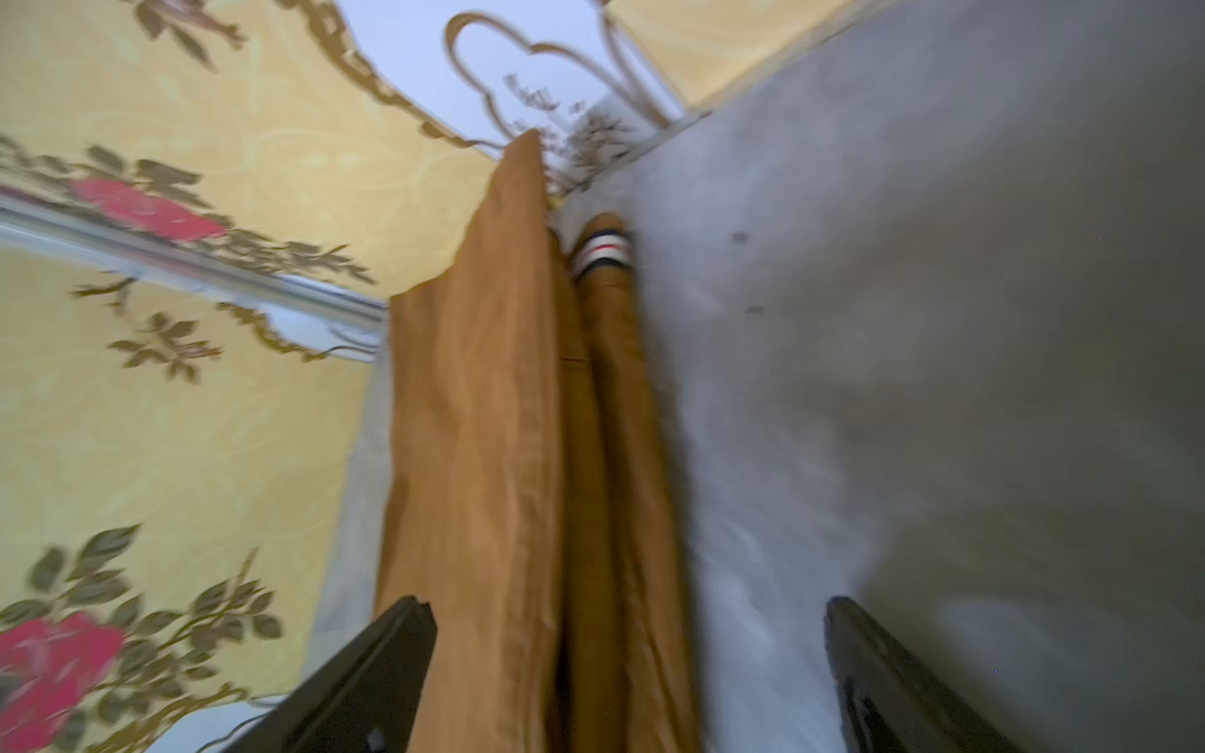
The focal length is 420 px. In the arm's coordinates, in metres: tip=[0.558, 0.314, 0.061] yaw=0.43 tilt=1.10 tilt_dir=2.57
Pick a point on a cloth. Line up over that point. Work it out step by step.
Cloth: pixel (571, 629)
Where the gripper would land: (739, 607)
Offset right in the picture ≈ -0.038 m
Offset up in the picture ≈ -0.007 m
Picture right, in the arm's axes = (cos(yaw), sin(yaw)) = (cos(0.43), sin(0.43)) = (0.909, 0.417)
Picture up, in the arm's axes = (-sin(yaw), cos(yaw)) = (-0.417, 0.909)
Move = offset right · picture right + offset up · picture up = -0.038 · (0.909, 0.417) + (-0.007) · (-0.417, 0.909) = (-0.032, -0.022) m
New position = tip + move = (0.558, 0.314) + (-0.032, -0.022) = (0.526, 0.292) m
Length of the move = √((-0.032)² + (-0.022)²) = 0.039 m
Lined up to begin with (within 0.02 m)? 0.039 ≥ 0.02, so no
